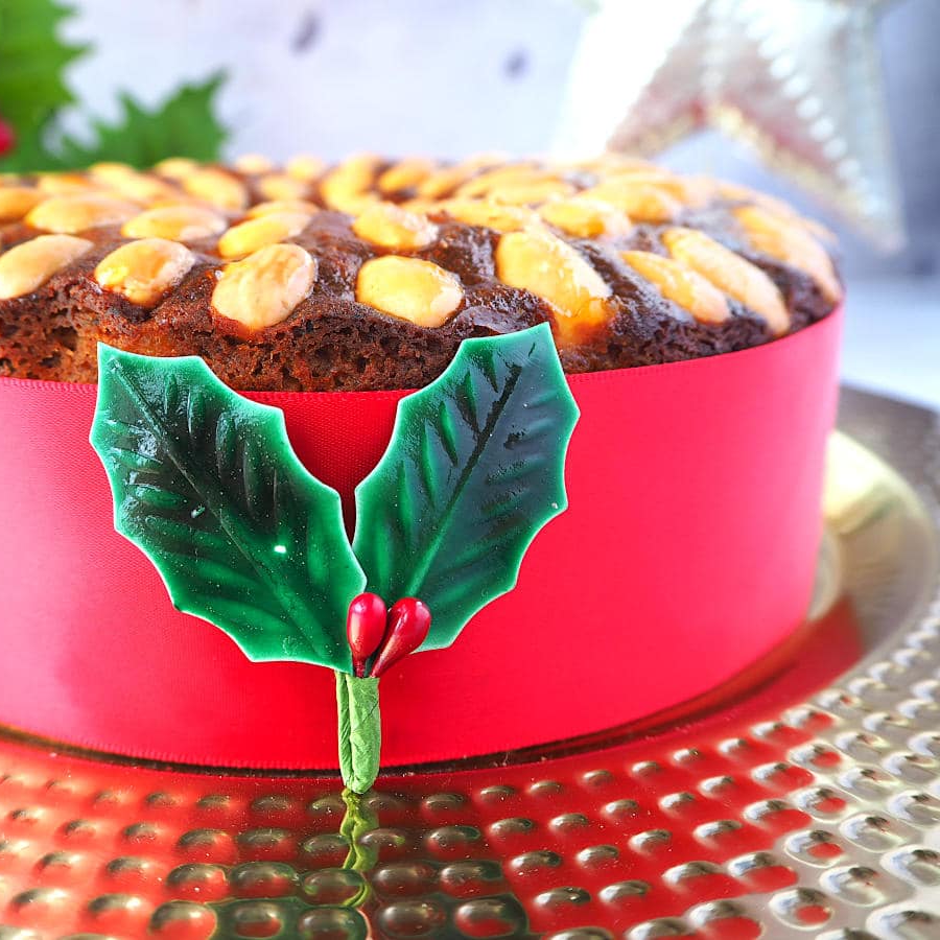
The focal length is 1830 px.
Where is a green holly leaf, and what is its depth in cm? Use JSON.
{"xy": [225, 508], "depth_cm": 23.3}
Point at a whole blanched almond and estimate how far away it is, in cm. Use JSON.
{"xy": [729, 275], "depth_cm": 25.8}
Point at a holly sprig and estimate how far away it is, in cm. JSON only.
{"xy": [295, 522], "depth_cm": 23.3}
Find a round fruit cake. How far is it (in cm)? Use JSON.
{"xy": [336, 358], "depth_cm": 23.8}
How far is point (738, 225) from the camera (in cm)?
27.6
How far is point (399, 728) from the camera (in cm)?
25.2
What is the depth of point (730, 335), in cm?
25.6
